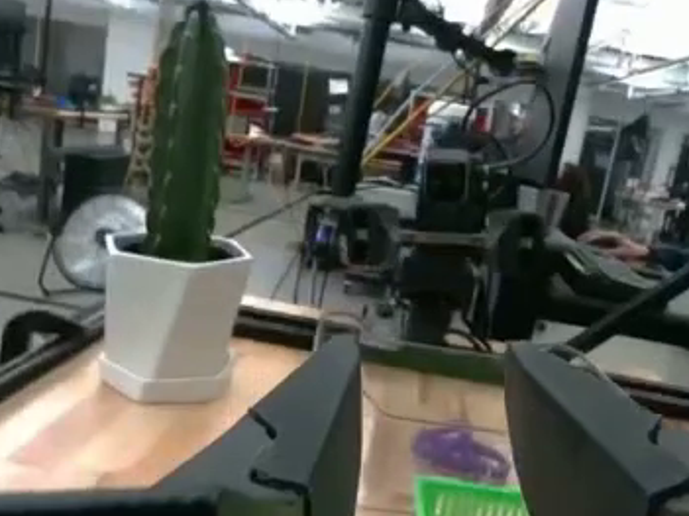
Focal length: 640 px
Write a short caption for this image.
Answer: Robot gripper at a workshop table
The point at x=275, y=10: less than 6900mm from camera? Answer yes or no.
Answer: Yes
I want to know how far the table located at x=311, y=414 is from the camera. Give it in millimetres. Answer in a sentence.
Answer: It's 76mm away.
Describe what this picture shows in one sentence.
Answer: A dark two-fingered gripper reaches over a light wooden tabletop holding a potted cactus, a purple object and a bright green basket-like item, with robotic equipment and a cluttered workshop behind.
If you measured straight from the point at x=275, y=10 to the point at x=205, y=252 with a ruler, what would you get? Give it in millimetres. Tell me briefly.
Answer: Looks like 4488mm.
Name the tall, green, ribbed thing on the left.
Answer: A cactus
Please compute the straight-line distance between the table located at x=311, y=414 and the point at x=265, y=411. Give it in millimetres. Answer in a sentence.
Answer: It's about 5mm.
